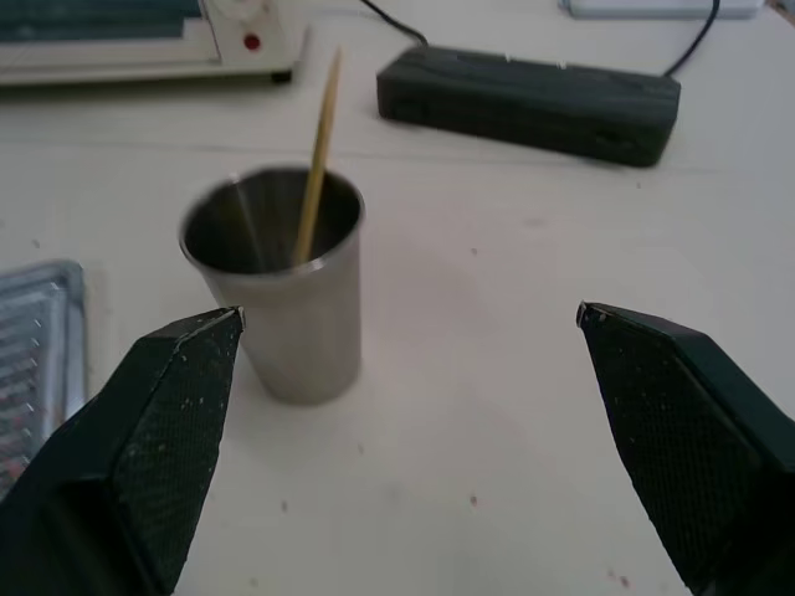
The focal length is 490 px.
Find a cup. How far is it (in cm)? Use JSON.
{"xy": [302, 338], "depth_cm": 17.8}
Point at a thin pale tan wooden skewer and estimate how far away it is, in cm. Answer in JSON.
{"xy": [302, 251], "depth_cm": 19.3}
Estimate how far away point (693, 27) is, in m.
0.488
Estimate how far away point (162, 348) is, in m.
0.074
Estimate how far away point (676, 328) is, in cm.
7.9
